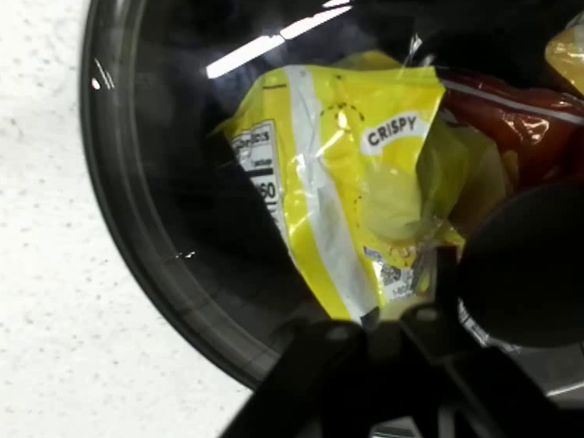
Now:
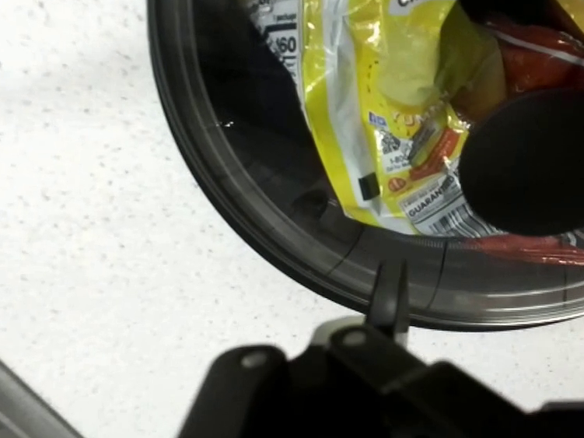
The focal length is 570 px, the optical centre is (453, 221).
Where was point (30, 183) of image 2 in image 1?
[13, 310]
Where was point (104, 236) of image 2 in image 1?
[96, 355]
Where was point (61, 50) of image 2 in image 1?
[41, 169]
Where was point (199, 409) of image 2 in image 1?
on the gripper
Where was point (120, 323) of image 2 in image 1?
out of view
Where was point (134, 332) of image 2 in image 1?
out of view
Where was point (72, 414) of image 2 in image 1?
out of view
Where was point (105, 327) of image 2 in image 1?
out of view
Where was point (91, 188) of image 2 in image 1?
[79, 307]
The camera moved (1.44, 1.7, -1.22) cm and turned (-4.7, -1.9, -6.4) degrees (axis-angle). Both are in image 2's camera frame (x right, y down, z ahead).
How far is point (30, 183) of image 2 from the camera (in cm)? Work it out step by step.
In image 1: (13, 310)
Lens distortion: small
With the camera's turn undone = (13, 310) rotated by (4.7, 1.9, 6.4) degrees = (40, 214)
Parallax in y = 214 - 183 = 31 px
Pixels from centre = 214 - 221 = -7 px
Depth = (focal length × move down - pixels from centre × move ahead) / parallax = (570 × 1.7 - (-7) × (-1.22)) / 31 = (969 - 8.54) / 31 = 960.46 / 31 = 31.0 cm
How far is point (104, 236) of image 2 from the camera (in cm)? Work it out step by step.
In image 1: (96, 355)
Lens distortion: small
With the camera's turn undone = (96, 355) rotated by (4.7, 1.9, 6.4) degrees = (116, 266)
Parallax in y = 266 - 236 = 30 px
Pixels from centre = 266 - 221 = 45 px
Depth = (focal length × move down - pixels from centre × move ahead) / parallax = (570 × 1.7 - 45 × (-1.22)) / 30 = (969 - (-54.9)) / 30 = 1023.9 / 30 = 34.1 cm
